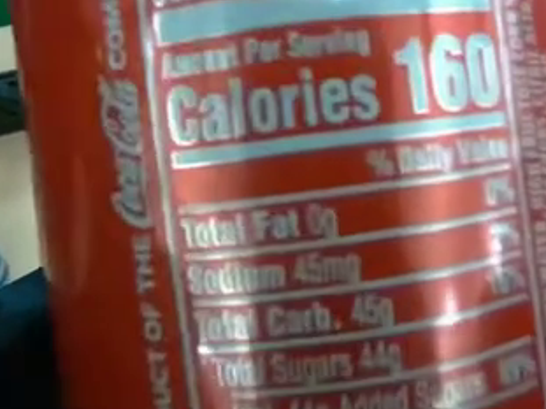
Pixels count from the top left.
[request] Find the depth of the spot at <366, 311>. Give it in centimetres. Use a full sentence.
[reply] The distance from the camera to the spot at <366, 311> is 5.5 cm.
[request] how far apart the spot at <230, 106> and the spot at <288, 337>
Give it in centimetres. Use a full sentence.
[reply] The direct distance between the spot at <230, 106> and the spot at <288, 337> works out to 2.2 cm.
[request] Let me know the depth of the spot at <230, 106>. Give it in centimetres. Use a full sentence.
[reply] The camera is separated from the spot at <230, 106> by 5.3 cm.
[request] Give me the range from the camera to the spot at <348, 278>. Give it in centimetres. Use a full sentence.
[reply] The camera is separated from the spot at <348, 278> by 5.4 cm.
[request] What's the distance from my viewpoint to the spot at <253, 234>? Give it in centimetres. Use a full sentence.
[reply] From the viewpoint of this photo, the spot at <253, 234> is 5.5 cm away.
